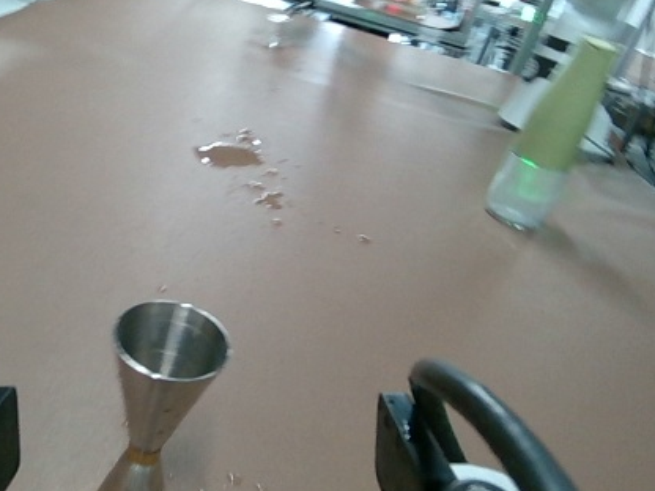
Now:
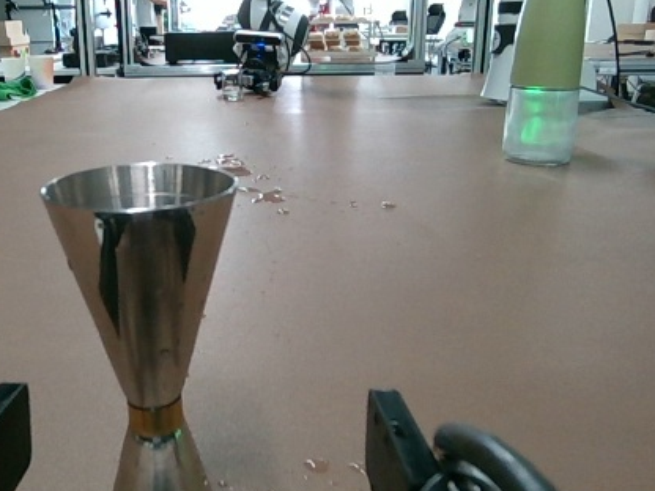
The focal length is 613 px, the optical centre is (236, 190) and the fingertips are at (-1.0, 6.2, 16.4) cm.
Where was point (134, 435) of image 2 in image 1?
[128, 459]
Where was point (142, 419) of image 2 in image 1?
[136, 455]
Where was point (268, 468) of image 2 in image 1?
[202, 472]
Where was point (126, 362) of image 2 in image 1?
[137, 430]
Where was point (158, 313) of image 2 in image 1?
[162, 416]
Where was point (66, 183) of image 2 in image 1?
[128, 315]
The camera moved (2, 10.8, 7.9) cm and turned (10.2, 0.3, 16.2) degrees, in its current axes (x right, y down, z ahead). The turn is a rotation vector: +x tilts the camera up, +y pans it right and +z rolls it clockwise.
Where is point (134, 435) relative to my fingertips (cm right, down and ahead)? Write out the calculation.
Same point in image 1: (128, 459)
Lens distortion: small
With the camera's turn undone = (128, 459) rotated by (-10.2, -0.3, -16.2) degrees = (217, 624)
Parallax in y = 624 − 435 = 189 px
Pixels from centre = 624 − 190 = 434 px
Depth = (focal length × move down − pixels from centre × move ahead) ÷ parallax = (613 × 10.8 − 434 × 7.9) ÷ 189 = (6620.4 − 3428.6) ÷ 189 = 3191.8 ÷ 189 = 16.9 cm
Right of the camera = (x − centre x) × depth ÷ focal length = (134 − 236) × 16.9 ÷ 613 = -2.8 cm
Down from the camera = (y − centre y) × depth ÷ focal length = (435 − 190) × 16.9 ÷ 613 = 6.8 cm
Offset = (right, down, depth) − fingertips = (-2.8, 6.8, 16.9) − (-1.0, 6.2, 16.4) = (-1.8, 0.6, 0.5) cm
Between the fingers? yes
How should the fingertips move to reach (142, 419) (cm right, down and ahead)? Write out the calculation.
Same point in image 1: (136, 455)
Lens distortion: small
With the camera's turn undone = (136, 455) rotated by (-10.2, -0.3, -16.2) degrees = (225, 616)
Parallax in y = 616 − 419 = 197 px
Pixels from centre = 616 − 190 = 426 px
Depth = (focal length × move down − pixels from centre × move ahead) ÷ parallax = (613 × 10.8 − 426 × 7.9) ÷ 197 = (6620.4 − 3365.4) ÷ 197 = 3255 ÷ 197 = 16.5 cm
Right of the camera = (x − centre x) × depth ÷ focal length = (142 − 236) × 16.5 ÷ 613 = -2.5 cm
Down from the camera = (y − centre y) × depth ÷ focal length = (419 − 190) × 16.5 ÷ 613 = 6.2 cm
Offset = (right, down, depth) − fingertips = (-2.5, 6.2, 16.5) − (-1.0, 6.2, 16.4) = (-1.5, 0.0, 0.1) cm
Between the fingers? yes
